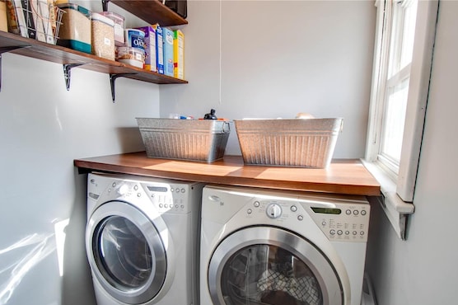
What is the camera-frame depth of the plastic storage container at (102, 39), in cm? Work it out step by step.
Opposite edges: (102, 14), (104, 58)
Actual size parallel to the image plane ≈ 21.2 cm
Apparent size = √((104 - 102)² + (58 - 14)²) = 44 px
Focal length ≈ 260 px
Depth = focal length · actual size / apparent size = 260 · 21.2 / 44 = 125.3 cm
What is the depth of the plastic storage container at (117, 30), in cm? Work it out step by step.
Opposite edges: (107, 11), (122, 46)
Actual size parallel to the image plane ≈ 20.7 cm
Apparent size = √((122 - 107)² + (46 - 11)²) = 38 px
Depth = focal length · actual size / apparent size = 260 · 20.7 / 38 = 141.6 cm
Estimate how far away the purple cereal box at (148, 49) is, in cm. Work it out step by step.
Opposite edges: (146, 26), (154, 71)
Actual size parallel to the image plane ≈ 28.2 cm
Apparent size = √((154 - 146)² + (71 - 26)²) = 46 px
Depth = focal length · actual size / apparent size = 260 · 28.2 / 46 = 159.4 cm
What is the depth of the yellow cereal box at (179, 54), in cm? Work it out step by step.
Opposite edges: (178, 29), (178, 78)
Actual size parallel to the image plane ≈ 34.5 cm
Apparent size = 78 - 29 = 49 px
Depth = focal length · actual size / apparent size = 260 · 34.5 / 49 = 183.1 cm
